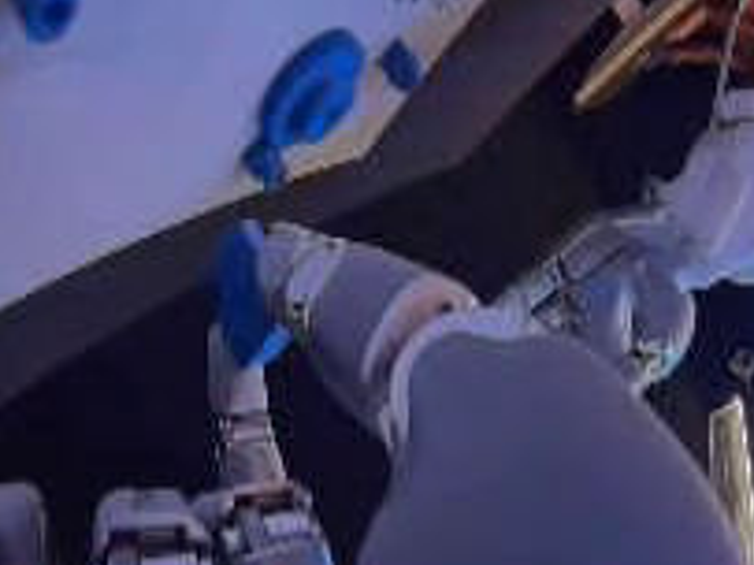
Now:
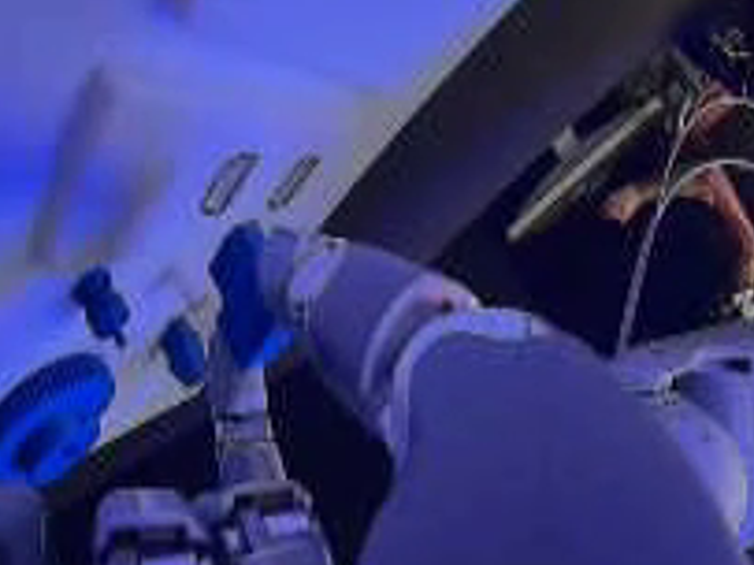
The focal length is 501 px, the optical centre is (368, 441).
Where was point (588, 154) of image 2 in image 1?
[651, 21]
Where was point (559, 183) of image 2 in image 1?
[622, 51]
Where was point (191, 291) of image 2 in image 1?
[416, 13]
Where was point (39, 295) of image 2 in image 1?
out of view
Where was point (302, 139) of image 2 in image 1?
out of view
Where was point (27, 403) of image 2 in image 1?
[320, 51]
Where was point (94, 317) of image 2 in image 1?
out of view
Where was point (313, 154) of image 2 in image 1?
out of view
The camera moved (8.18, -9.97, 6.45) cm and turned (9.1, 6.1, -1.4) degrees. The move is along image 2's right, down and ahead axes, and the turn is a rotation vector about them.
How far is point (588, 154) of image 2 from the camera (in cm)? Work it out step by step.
In image 1: (651, 21)
Lens distortion: too large to triangulate
Depth ≈ 127.1 cm
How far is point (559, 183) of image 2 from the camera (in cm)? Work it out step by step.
In image 1: (622, 51)
Lens distortion: too large to triangulate
Depth ≈ 136.2 cm
